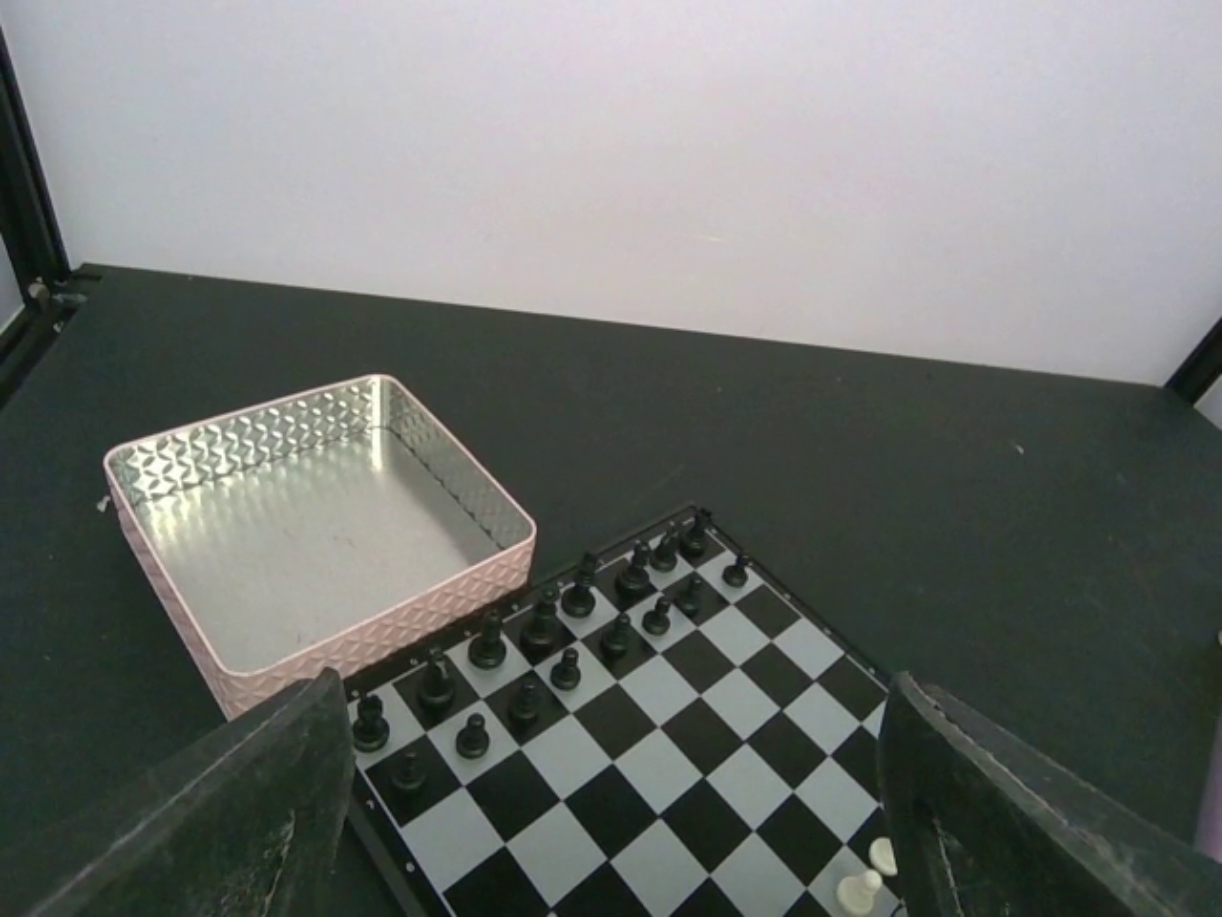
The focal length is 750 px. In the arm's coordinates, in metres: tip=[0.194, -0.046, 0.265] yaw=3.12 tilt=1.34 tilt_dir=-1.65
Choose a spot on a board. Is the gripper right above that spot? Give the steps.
Board: pixel (697, 782)
Spot straight below the gripper: below the image
Offset right in the image ~ 0.094 m
Offset up in the image ~ 0.128 m
Image right, in the arm's axes = (cos(yaw), sin(yaw)) = (cos(3.12), sin(3.12)) = (-1.000, 0.022)
Image up, in the arm's axes = (-sin(yaw), cos(yaw)) = (-0.022, -1.000)
Move = offset right * image right + offset up * image up = 0.094 * (-1.000, 0.022) + 0.128 * (-0.022, -1.000) = (-0.097, -0.126) m
Target = tip + move = (0.194, -0.046) + (-0.097, -0.126) = (0.097, -0.172) m
Length of the move = sqrt((-0.097)**2 + (-0.126)**2) = 0.159 m
Lined up (within 0.02 m)? 0.159 >= 0.02, so no
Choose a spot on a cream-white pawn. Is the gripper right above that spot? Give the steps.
Cream-white pawn: pixel (860, 889)
Spot straight below the gripper: below the image
Offset right in the image ~ 0.164 m
Offset up in the image ~ 0.084 m
Image right, in the arm's axes = (cos(yaw), sin(yaw)) = (cos(3.12), sin(3.12)) = (-1.000, 0.022)
Image up, in the arm's axes = (-sin(yaw), cos(yaw)) = (-0.022, -1.000)
Move = offset right * image right + offset up * image up = 0.164 * (-1.000, 0.022) + 0.084 * (-0.022, -1.000) = (-0.166, -0.080) m
Target = tip + move = (0.194, -0.046) + (-0.166, -0.080) = (0.028, -0.126) m
Length of the move = sqrt((-0.166)**2 + (-0.080)**2) = 0.184 m
Lined up (within 0.02 m)? 0.184 >= 0.02, so no
